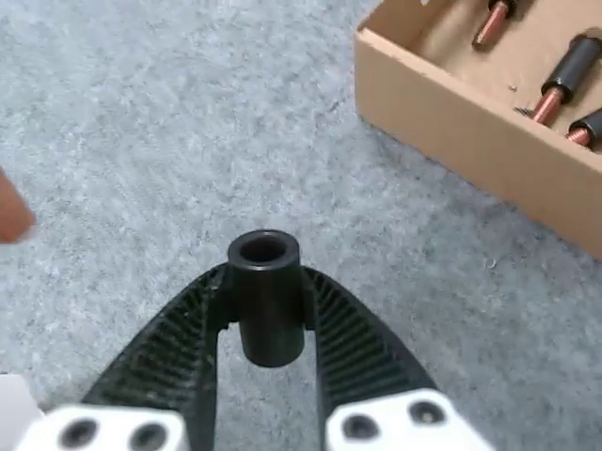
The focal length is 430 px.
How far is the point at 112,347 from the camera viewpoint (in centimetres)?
23.7

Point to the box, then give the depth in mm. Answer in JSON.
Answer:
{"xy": [470, 123], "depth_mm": 189}

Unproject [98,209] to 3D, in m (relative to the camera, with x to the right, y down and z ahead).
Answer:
(-0.121, -0.007, 0.264)

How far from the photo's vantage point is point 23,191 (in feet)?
0.900

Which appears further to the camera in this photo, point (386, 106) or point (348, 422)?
point (386, 106)

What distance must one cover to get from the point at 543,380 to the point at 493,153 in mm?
110

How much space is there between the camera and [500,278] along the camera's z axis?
0.718ft

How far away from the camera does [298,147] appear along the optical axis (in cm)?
25.8

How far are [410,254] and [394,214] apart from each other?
0.024 meters

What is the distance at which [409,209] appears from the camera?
237 mm

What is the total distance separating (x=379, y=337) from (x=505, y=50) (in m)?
0.231

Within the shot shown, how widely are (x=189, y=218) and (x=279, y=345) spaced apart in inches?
5.68

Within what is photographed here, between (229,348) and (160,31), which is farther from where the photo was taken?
(160,31)

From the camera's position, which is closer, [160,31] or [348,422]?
[348,422]

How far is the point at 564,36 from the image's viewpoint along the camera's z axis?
0.255 metres

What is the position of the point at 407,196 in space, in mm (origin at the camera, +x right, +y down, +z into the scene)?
(63, -13, 238)

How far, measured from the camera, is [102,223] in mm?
261

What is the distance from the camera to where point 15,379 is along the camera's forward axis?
0.683 ft

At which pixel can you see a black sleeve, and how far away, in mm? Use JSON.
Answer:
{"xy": [267, 329], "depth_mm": 124}
